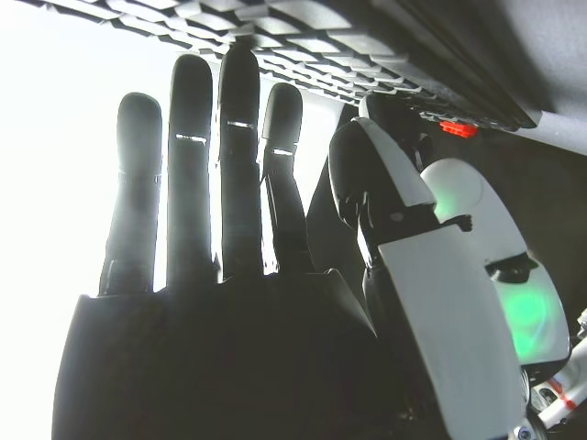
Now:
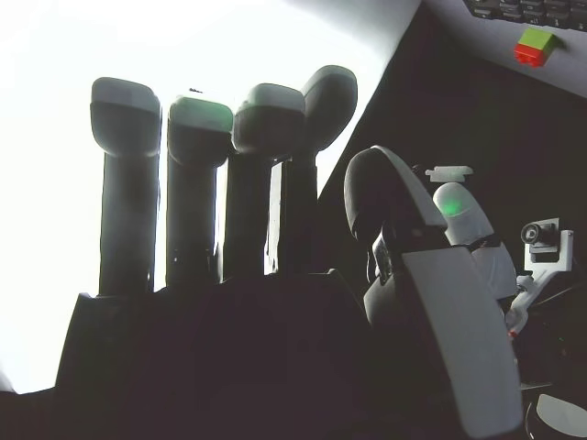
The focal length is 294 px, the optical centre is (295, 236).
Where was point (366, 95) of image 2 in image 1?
[318, 166]
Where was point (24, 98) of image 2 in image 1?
out of view
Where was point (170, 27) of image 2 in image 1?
[95, 160]
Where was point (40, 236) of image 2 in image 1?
[4, 360]
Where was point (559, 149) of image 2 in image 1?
[524, 194]
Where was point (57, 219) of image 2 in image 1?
[18, 343]
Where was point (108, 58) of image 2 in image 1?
[41, 199]
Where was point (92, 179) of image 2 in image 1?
[45, 302]
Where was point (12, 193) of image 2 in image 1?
out of view
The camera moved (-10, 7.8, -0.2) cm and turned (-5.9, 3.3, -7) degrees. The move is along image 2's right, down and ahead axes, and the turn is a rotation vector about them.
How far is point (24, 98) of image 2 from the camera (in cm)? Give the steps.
Same point in image 1: out of view, so can't triangulate
Depth ≈ 27.2 cm
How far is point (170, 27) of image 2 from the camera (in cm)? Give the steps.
Same point in image 1: (95, 160)
Lens distortion: too large to triangulate
Depth ≈ 30.8 cm
